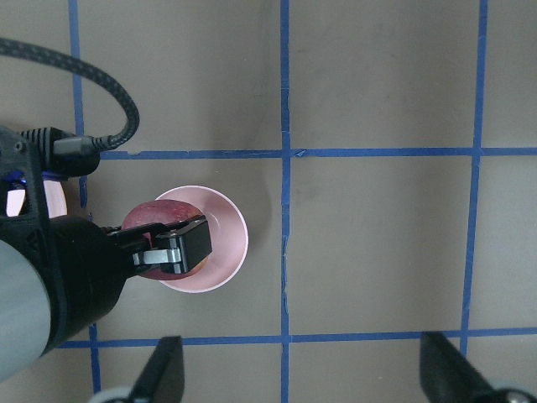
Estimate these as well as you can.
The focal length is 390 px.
> How far forward along the gripper's axis does the bowl near <227, 243> sit relative to the gripper's fingertips (millimetres)?
318 millimeters
> Looking at the image, how far left or right of the fingertips is the bowl near <227, 243> (millimetres)?
67 millimeters left
